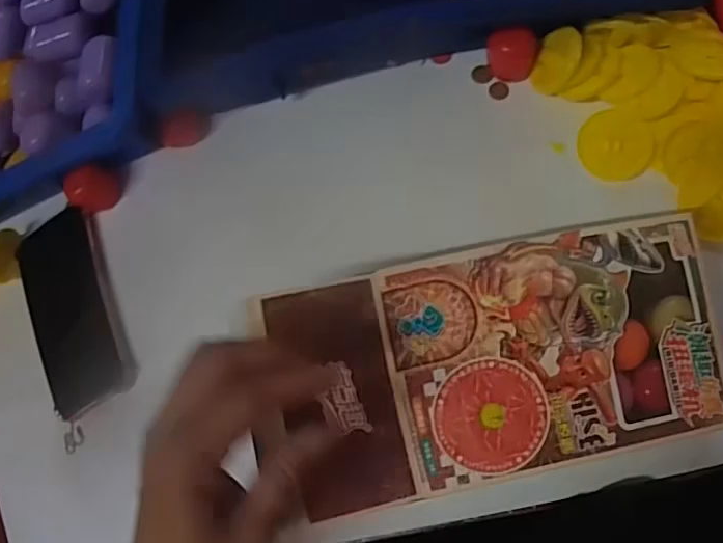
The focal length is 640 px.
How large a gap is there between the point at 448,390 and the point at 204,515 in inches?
5.86

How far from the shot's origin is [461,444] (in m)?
0.328

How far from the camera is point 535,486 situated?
38.3 cm

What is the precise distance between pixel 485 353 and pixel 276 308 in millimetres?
114

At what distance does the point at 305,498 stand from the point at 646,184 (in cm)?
31.0

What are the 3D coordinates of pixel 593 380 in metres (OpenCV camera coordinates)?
(0.123, 0.057, 0.320)

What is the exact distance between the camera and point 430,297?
1.127 ft

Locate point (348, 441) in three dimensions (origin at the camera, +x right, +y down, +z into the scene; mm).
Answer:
(-8, 87, 327)

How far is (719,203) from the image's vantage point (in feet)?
1.256

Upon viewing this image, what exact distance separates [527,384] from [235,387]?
0.524 ft

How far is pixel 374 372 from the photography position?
0.339 metres

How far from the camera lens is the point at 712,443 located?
369mm

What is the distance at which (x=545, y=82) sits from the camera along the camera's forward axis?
0.412 metres

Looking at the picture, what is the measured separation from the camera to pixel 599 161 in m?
0.406

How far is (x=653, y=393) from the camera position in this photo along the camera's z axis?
0.325 m

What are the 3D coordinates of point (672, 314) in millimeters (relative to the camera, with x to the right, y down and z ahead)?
(174, 21, 330)
